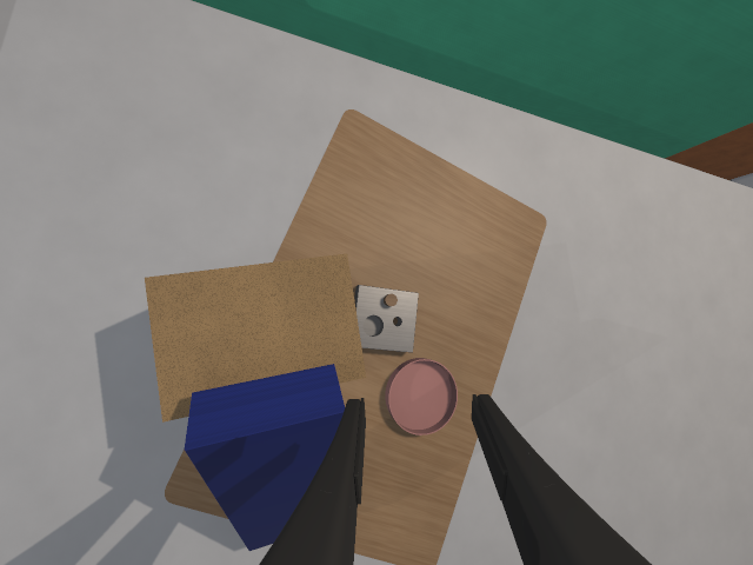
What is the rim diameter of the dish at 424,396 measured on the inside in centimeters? 7.7 cm.
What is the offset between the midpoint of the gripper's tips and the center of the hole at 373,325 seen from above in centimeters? 4.2 cm.
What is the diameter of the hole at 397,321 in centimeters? 1.0 cm.
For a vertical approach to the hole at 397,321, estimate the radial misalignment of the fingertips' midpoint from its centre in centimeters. 6.8 cm.
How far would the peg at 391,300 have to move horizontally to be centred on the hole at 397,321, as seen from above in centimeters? 2.4 cm.
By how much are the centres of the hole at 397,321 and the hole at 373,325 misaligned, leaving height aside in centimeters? 2.7 cm.
